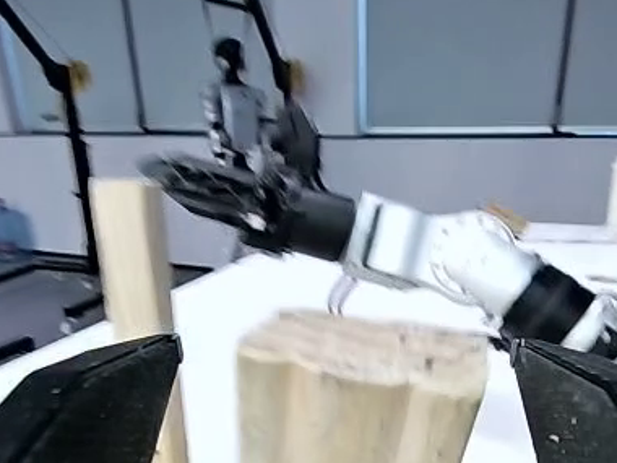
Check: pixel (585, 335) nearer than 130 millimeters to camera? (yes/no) No.
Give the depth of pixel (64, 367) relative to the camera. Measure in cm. 7.5 centimeters.
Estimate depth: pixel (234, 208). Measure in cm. 35.8 centimeters.
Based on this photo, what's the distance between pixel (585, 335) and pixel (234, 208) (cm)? 24.6 centimeters.
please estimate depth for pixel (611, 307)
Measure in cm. 28.5 centimeters.
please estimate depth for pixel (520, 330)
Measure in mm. 307 millimeters.
